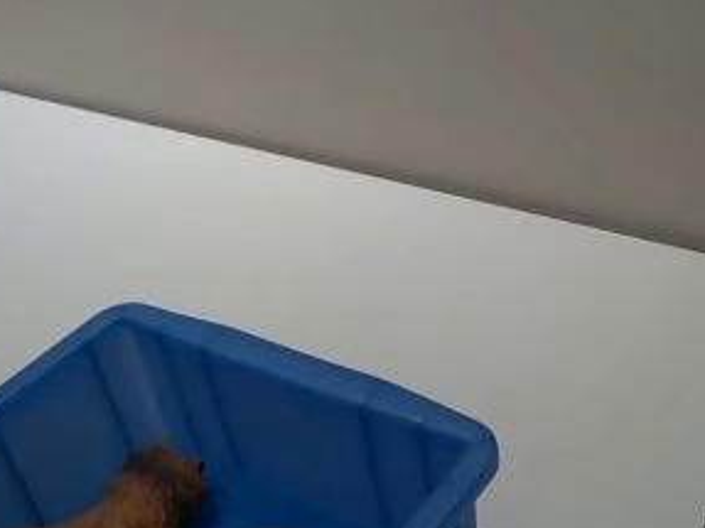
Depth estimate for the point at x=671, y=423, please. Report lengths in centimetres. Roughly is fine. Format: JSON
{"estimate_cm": 40}
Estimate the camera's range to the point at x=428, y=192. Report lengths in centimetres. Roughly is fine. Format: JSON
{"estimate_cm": 58}
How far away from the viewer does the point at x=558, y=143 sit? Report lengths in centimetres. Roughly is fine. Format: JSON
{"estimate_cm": 52}
